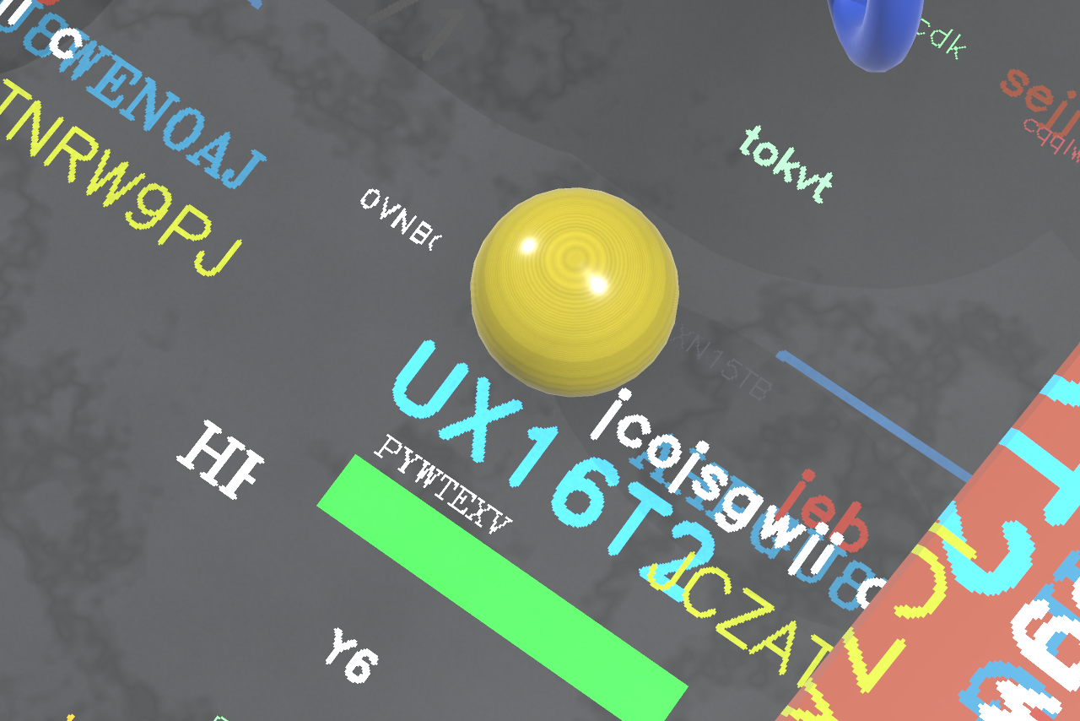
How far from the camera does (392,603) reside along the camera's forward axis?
0.587 m

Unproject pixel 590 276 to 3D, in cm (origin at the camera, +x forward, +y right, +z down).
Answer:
(56.4, 0.9, -1.5)

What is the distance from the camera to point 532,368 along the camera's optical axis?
22.55 inches

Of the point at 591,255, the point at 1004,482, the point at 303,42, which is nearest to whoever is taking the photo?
the point at 1004,482

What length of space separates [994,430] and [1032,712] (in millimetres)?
302

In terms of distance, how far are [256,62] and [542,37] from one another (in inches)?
2.29

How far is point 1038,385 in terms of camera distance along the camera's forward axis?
0.599 m

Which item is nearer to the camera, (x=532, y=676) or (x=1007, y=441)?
(x=1007, y=441)

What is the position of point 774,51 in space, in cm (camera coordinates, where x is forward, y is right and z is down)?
(62.0, 4.7, -6.3)

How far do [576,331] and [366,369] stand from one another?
0.177ft

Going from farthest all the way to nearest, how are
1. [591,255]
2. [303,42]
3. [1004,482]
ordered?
[303,42], [591,255], [1004,482]

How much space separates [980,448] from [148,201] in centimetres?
17.1

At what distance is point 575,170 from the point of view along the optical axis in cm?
61.2

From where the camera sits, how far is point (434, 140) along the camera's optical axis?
0.614 metres

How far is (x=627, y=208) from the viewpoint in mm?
576

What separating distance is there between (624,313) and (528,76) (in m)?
0.073

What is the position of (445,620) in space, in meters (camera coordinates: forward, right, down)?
(0.586, -0.018, 0.050)

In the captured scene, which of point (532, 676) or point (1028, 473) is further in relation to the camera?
point (532, 676)

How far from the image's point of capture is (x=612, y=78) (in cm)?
61.8

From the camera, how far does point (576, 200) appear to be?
0.573m

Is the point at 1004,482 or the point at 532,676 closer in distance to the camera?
the point at 1004,482

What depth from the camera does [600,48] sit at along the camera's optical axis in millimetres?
620

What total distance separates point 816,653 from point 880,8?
125 millimetres
